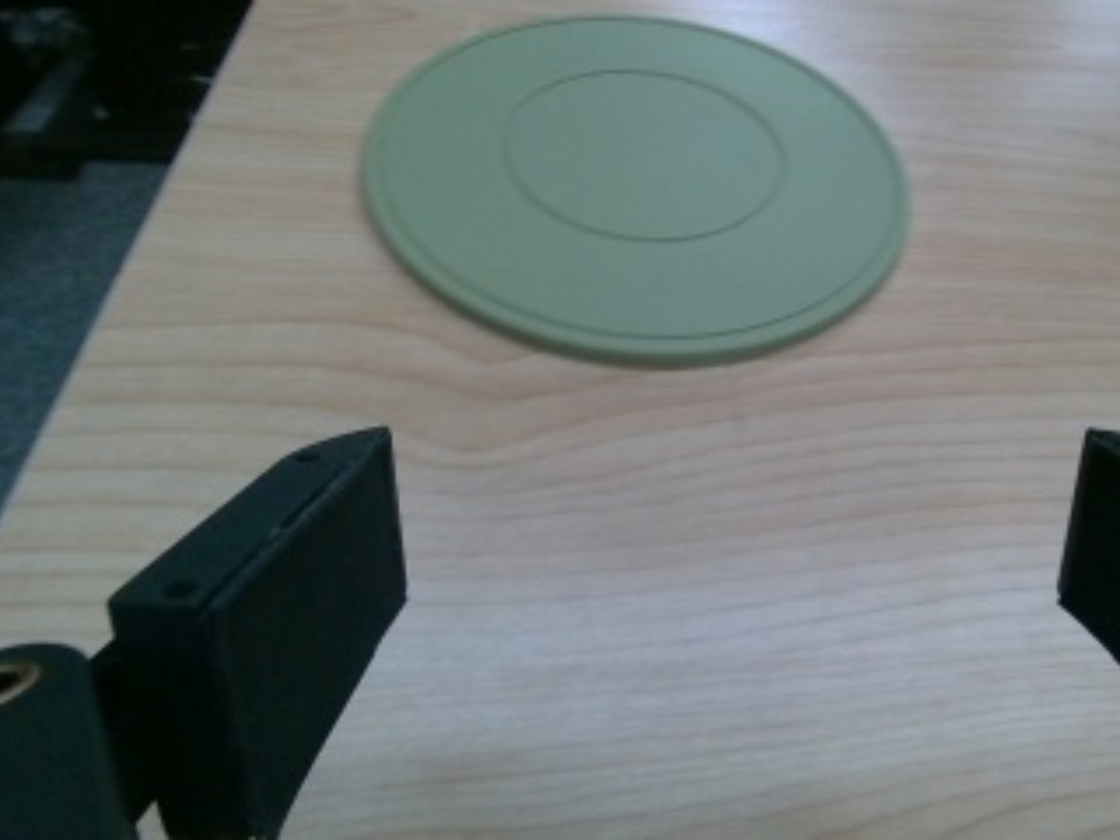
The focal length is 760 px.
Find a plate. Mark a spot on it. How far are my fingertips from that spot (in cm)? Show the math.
Where the fingertips would meet: at (729, 470), depth ≈ 11.4 cm
Plate: at (631, 187), depth ≈ 21.4 cm
Ahead = object depth - fingertip depth = 21.4 - 11.4 = 10.0 cm
Right of the fingertips ≈ -1.9 cm
Down from the fingertips ≈ -7.3 cm
Distance = sqrt(ahead^2 + right^2 + down^2) = sqrt(10.0^2 + (-1.9)^2 + (-7.3)^2) = 12.5 cm
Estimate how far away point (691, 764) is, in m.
0.132
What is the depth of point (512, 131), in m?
0.224
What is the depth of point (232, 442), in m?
0.159
